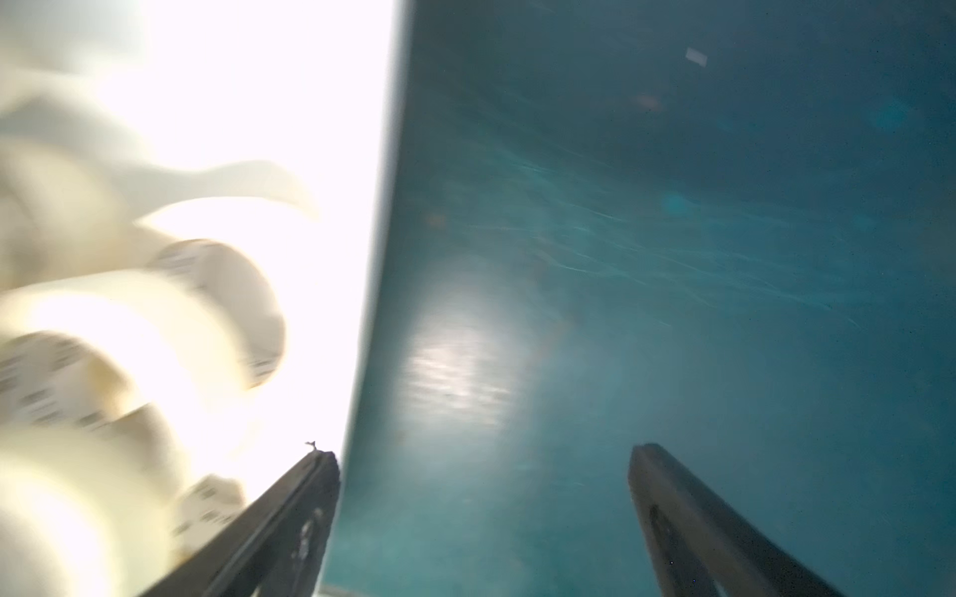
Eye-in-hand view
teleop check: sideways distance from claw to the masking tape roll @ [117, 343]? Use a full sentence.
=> The sideways correction needed to align the end effector with the masking tape roll @ [117, 343] is 15 centimeters left.
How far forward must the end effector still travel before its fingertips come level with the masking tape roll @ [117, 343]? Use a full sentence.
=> The gripper's remaining advance to be level with the masking tape roll @ [117, 343] is 5 centimeters.
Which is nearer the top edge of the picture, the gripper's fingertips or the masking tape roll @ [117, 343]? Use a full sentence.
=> The masking tape roll @ [117, 343] is nearer the top of the picture than the gripper's fingertips.
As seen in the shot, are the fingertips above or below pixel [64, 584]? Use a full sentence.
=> In the shot, the fingertips are above pixel [64, 584].
